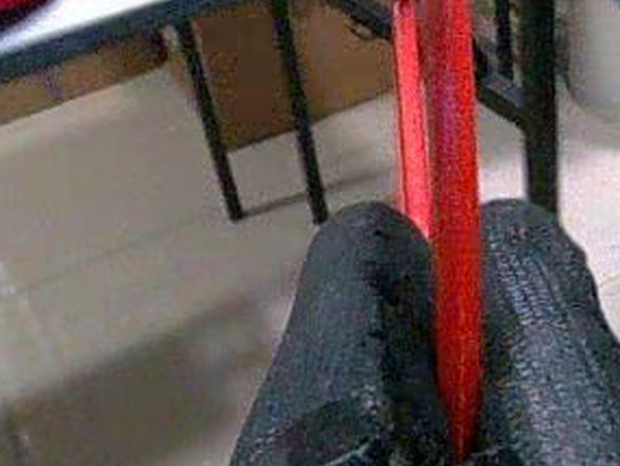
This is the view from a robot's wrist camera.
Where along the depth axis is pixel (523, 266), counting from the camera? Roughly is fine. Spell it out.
seventy-five millimetres
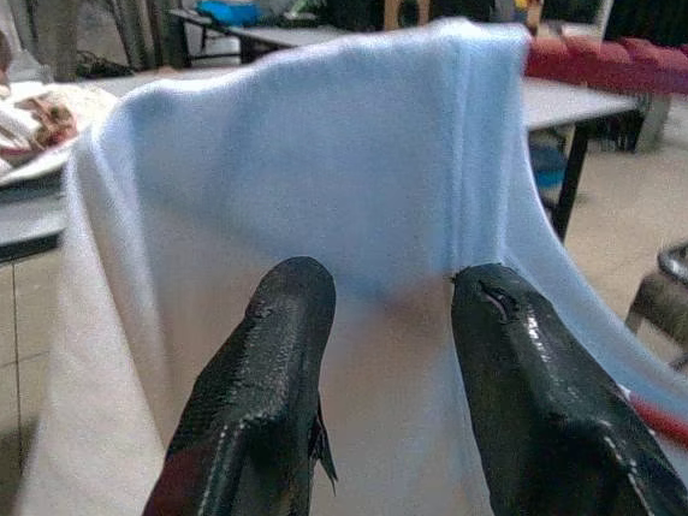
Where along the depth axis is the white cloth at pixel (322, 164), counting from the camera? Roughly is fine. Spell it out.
one hundred four millimetres
